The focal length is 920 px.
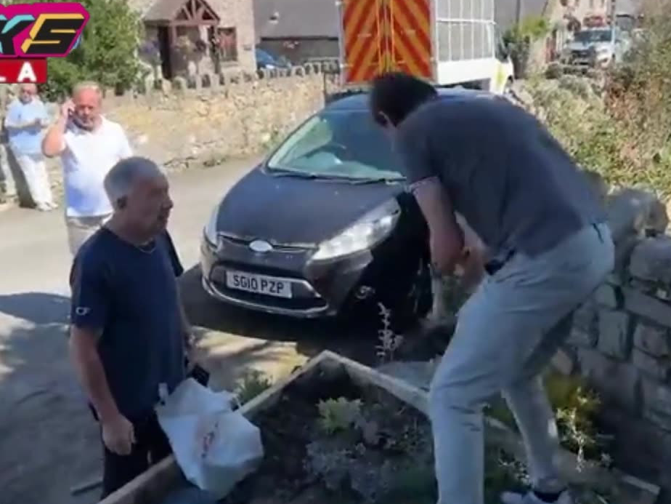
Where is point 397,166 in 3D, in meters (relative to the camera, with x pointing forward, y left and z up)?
(6.83, -0.46, 0.63)

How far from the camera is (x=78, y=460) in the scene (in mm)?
5047

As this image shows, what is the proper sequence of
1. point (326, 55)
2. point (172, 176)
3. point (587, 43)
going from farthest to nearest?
point (326, 55), point (587, 43), point (172, 176)

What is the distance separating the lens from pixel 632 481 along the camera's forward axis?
13.0 feet

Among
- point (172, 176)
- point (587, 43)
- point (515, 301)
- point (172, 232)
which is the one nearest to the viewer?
point (515, 301)

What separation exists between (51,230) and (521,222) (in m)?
8.93

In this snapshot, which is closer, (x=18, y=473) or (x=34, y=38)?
(x=18, y=473)

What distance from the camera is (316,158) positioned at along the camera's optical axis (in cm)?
743

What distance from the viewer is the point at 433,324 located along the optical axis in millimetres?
5956

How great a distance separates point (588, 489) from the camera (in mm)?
3774

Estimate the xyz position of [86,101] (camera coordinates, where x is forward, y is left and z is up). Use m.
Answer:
(6.24, 1.69, 1.02)

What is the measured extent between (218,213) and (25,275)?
2.99 metres

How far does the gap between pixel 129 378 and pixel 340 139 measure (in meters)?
4.39

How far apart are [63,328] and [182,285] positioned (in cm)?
119

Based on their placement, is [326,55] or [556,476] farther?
[326,55]

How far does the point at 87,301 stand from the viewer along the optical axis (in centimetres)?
317

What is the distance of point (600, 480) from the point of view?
12.8 ft

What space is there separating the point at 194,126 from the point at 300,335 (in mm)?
9403

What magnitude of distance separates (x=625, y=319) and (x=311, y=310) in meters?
2.59

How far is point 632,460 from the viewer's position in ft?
14.1

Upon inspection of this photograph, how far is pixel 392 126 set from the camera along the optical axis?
3.23 meters

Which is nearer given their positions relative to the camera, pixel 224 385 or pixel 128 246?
pixel 128 246

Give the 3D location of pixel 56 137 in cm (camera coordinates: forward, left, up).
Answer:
(630, 190, 78)
